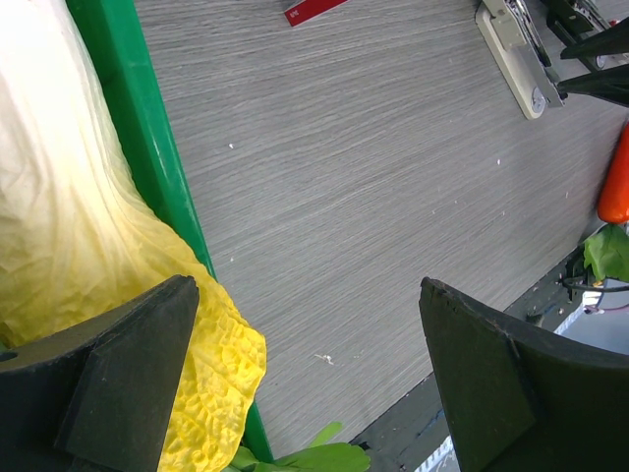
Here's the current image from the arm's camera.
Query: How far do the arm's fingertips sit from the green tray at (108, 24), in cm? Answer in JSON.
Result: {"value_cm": 12.3}
